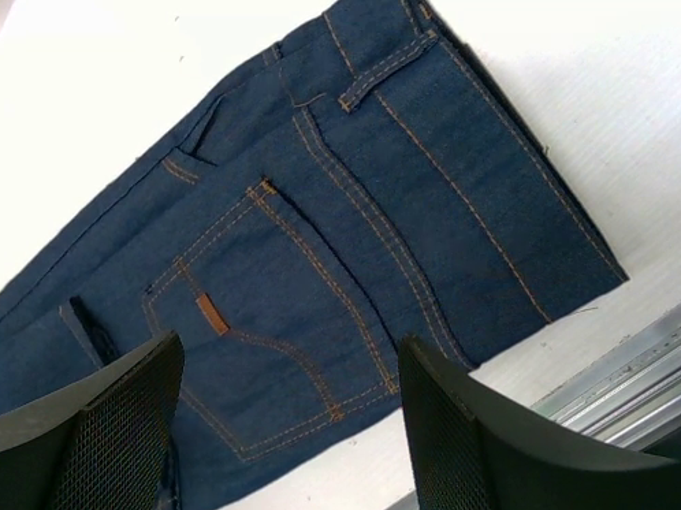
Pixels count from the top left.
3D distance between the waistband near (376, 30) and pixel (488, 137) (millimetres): 80
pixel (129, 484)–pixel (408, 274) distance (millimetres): 215
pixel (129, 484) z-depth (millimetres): 103
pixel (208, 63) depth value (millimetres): 314
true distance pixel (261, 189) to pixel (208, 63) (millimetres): 80
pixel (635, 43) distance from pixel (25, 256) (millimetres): 414
